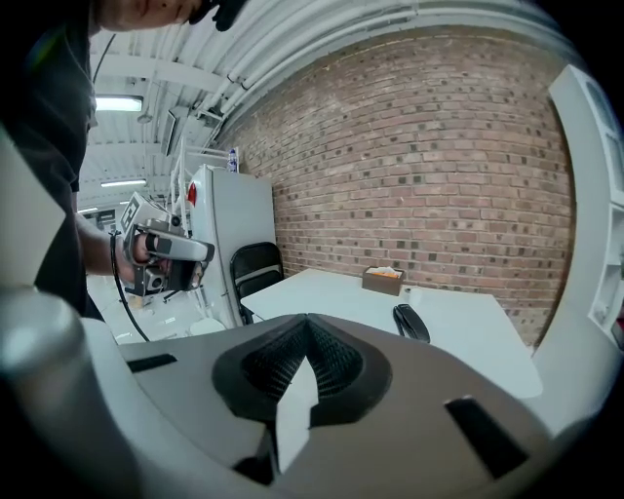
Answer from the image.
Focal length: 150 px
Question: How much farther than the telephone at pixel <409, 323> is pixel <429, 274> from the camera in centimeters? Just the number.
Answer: 28.3

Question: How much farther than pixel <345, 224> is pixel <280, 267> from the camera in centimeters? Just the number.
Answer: 28.9

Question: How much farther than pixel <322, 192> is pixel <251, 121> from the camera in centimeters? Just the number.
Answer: 31.8

